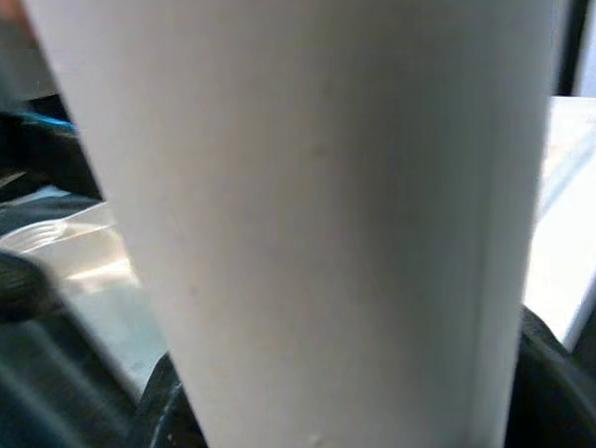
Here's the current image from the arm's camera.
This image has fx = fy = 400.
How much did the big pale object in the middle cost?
Can't tell from the photo
The point at (305, 214) is how far from the spot at pixel (269, 63)? In millimeters, please.
15
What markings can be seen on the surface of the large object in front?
A few small, faint specks
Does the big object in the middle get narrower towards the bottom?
Yes, it tapers towards the bottom.
Camera distance of the spot at pixel (437, 134)? In millimeters, please.
41
What's the depth of the spot at pixel (269, 63) in this frame? In millimeters, please.
38
Is the point at (305, 214) nearer than 20 millimeters to the camera or not? Answer yes or no.
no
